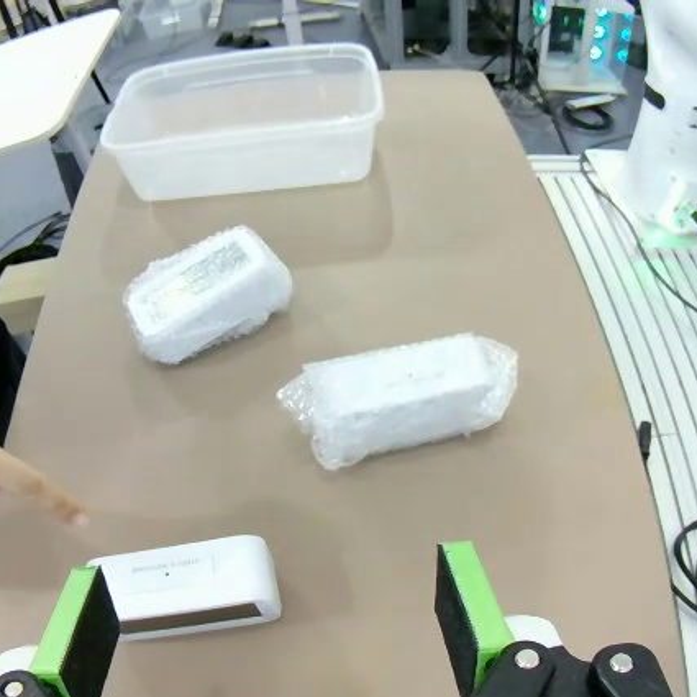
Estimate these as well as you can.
Set the gripper width for the long wrapped clock at (399, 394): how wide is it? A rough figure will do. Answer: About 8 cm across.
how long is the squat wrapped clock at (207, 292)
A rough figure will do. Answer: Maybe 15 cm.
How far into the scene is the long wrapped clock at (399, 394), counting from the camera? A rough figure will do. Answer: 43 cm.
Need the long wrapped clock at (399, 394)'s length. A rough figure will do. Answer: That's around 17 cm.
Distance of the bare white clock at (184, 584) from the lens? A rough figure will do. Answer: The camera is 39 cm from the bare white clock at (184, 584).
